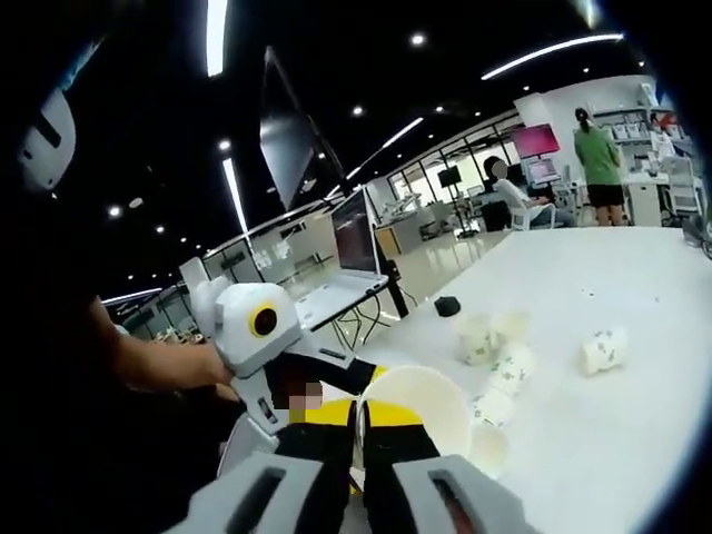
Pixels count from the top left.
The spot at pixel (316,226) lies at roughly 556.9cm from the camera.
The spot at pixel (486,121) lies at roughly 368.5cm from the camera.
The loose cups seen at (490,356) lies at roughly 37.2cm from the camera.
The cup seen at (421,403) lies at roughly 12.4cm from the camera.
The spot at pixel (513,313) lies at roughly 34.6cm from the camera.
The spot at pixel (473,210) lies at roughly 423.8cm from the camera.
